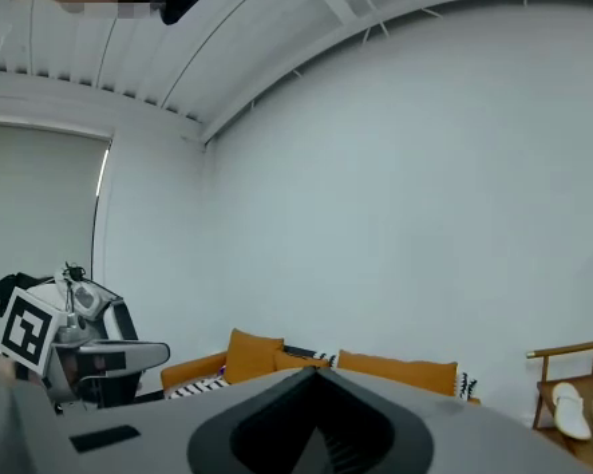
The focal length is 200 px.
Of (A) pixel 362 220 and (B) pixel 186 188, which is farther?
(B) pixel 186 188

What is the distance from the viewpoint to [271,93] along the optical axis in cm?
183.0

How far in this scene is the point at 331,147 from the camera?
1.237 metres

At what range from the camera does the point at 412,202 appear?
2.842 ft

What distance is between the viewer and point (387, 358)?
0.799 m

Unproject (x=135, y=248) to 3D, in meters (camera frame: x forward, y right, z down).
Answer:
(1.676, -1.515, 0.061)

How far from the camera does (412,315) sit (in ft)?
2.535

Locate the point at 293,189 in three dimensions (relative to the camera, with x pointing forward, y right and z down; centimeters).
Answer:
(138.8, -2.0, -32.5)

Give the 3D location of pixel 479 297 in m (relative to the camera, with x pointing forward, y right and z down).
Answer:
(0.605, 0.743, 0.225)

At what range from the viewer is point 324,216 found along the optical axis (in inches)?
46.72

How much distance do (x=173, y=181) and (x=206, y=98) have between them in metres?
0.998

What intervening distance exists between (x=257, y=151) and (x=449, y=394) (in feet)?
6.714

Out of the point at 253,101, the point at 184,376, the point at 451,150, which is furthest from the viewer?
the point at 253,101

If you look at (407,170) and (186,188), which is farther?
(186,188)

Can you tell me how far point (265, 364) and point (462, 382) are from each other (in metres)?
1.047

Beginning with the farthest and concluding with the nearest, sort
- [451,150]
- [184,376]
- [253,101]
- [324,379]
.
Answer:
[253,101], [184,376], [451,150], [324,379]

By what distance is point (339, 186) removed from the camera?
115.3 cm

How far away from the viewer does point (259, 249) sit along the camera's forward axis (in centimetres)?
153.0

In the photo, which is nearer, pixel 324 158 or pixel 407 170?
pixel 407 170

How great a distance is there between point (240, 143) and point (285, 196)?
3.283ft

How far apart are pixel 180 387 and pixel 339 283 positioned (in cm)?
124.7

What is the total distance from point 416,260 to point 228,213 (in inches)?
64.75

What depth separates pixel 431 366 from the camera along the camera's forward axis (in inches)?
22.91
